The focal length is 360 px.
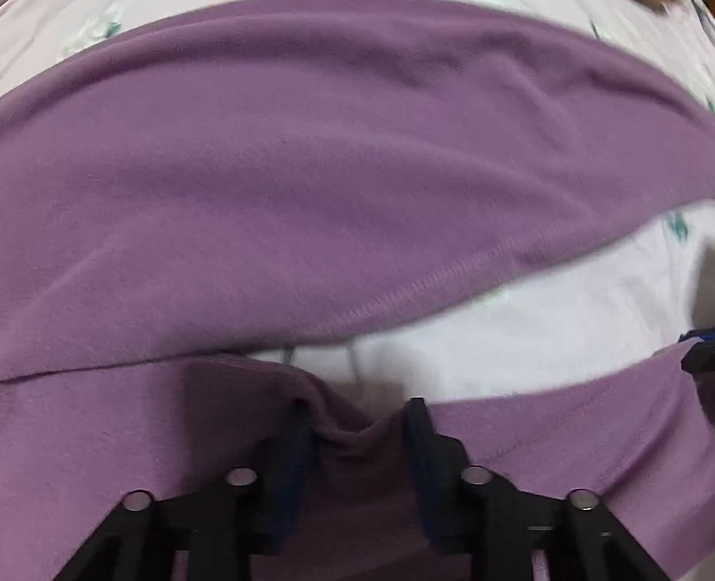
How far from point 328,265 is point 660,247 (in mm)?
182

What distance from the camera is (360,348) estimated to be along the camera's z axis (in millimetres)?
121

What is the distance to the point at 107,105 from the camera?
0.12 metres

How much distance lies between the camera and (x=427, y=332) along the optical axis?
125 mm

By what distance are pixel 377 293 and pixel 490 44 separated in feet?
0.50

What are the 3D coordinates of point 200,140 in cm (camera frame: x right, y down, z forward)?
(-6.0, -5.8, 11.8)

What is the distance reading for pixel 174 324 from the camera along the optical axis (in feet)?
0.36

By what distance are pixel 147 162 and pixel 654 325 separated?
0.24 metres

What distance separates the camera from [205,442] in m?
0.11

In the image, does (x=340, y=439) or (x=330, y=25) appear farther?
(x=330, y=25)

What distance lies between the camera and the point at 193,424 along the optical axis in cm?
10.7

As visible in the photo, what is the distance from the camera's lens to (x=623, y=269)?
0.14m

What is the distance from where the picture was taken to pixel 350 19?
135 mm

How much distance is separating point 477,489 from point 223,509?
58 millimetres

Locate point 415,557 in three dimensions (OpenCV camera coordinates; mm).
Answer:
(22, 100, 105)

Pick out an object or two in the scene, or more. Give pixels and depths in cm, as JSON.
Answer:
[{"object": "purple trousers", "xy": [261, 195], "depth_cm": 12.1}]
